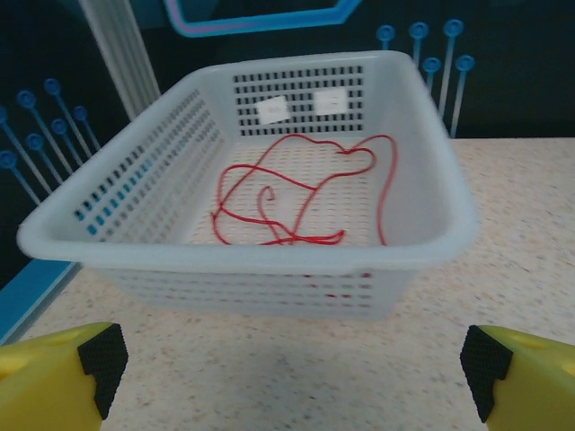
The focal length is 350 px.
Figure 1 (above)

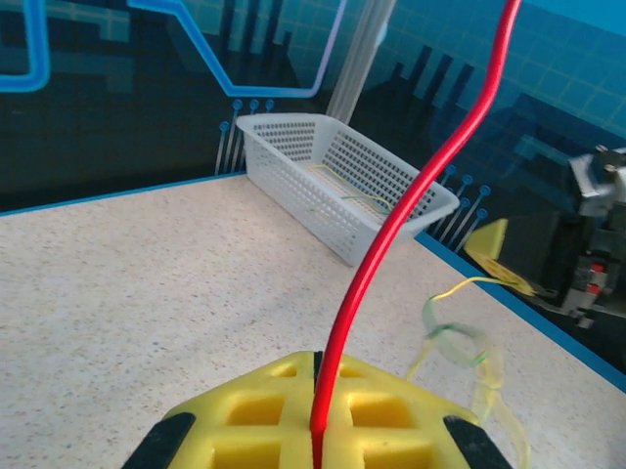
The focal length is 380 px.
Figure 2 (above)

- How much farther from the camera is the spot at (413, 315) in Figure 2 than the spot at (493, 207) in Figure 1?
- 21.5 cm
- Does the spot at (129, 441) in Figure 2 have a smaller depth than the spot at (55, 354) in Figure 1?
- no
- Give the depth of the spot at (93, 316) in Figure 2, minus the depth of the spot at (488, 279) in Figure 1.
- 11.7 cm
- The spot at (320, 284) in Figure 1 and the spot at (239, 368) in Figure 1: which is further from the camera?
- the spot at (239, 368) in Figure 1
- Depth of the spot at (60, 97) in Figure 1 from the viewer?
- 39.5 cm
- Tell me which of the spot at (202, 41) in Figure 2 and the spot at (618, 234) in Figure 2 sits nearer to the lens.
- the spot at (618, 234) in Figure 2
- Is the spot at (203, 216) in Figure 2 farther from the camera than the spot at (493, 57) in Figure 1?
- yes
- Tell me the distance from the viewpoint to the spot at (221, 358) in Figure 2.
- 39.3 cm
